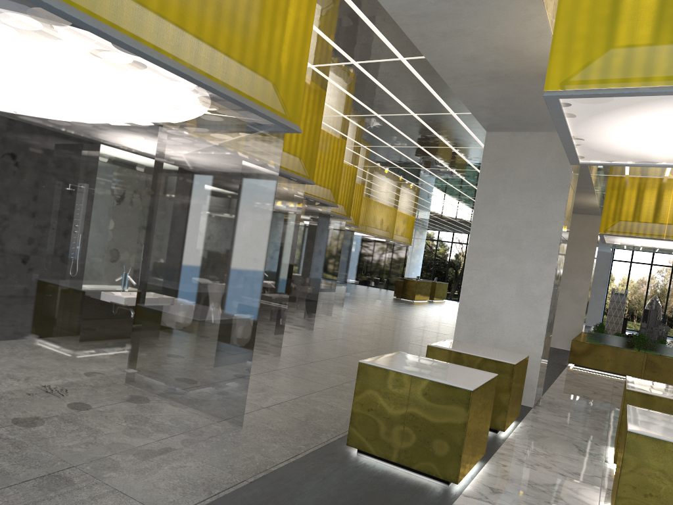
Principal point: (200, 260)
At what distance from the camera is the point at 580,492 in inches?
262

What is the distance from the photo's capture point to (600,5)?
198 inches

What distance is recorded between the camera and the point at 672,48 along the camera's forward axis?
4711mm

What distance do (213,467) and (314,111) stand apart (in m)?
8.40

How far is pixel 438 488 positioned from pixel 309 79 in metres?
8.28

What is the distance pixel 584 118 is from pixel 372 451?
430 centimetres

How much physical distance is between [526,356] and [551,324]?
256 centimetres

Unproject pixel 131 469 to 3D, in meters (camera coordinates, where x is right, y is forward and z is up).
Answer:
(-0.69, 5.54, -2.05)

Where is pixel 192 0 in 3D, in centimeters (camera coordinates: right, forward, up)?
(-6, 525, 243)

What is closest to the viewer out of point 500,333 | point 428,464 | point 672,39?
point 672,39

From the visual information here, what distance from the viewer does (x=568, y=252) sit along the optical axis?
22.2 m

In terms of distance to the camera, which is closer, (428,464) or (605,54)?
(605,54)

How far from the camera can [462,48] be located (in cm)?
751

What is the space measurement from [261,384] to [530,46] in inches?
249

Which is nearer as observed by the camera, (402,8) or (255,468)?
(255,468)

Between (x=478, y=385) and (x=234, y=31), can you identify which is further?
(x=478, y=385)

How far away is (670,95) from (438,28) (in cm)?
287

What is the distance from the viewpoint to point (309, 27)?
7.02 m

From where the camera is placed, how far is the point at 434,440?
6.25 m

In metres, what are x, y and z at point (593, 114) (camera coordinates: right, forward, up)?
(3.98, 5.67, 1.48)

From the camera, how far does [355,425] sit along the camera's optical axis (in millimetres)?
6796

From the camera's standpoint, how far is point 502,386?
27.9 feet

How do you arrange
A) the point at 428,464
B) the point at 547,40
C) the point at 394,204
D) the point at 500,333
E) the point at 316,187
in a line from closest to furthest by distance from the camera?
the point at 428,464
the point at 547,40
the point at 500,333
the point at 316,187
the point at 394,204
